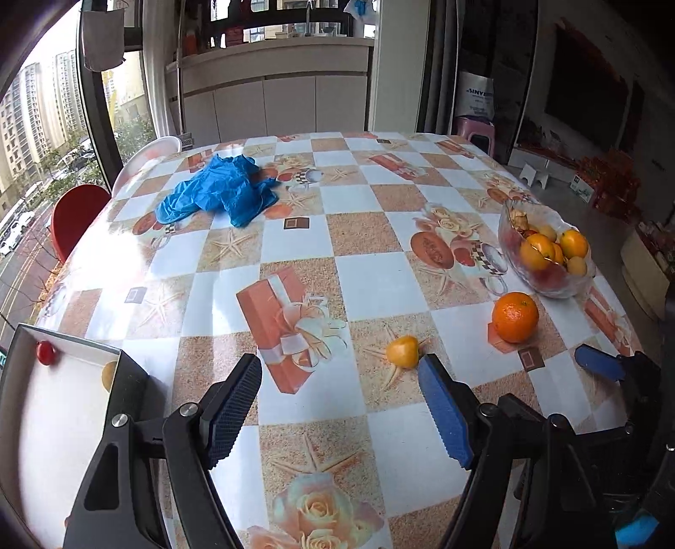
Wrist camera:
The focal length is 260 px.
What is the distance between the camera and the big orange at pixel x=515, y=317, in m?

0.156 meters.

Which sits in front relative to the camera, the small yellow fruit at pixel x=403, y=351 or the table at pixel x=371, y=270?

The small yellow fruit is closer to the camera.

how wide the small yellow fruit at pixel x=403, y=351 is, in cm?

I'd say 2.1 centimeters.

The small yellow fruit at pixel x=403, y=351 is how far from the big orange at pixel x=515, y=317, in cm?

They're about 9.0 centimeters apart.

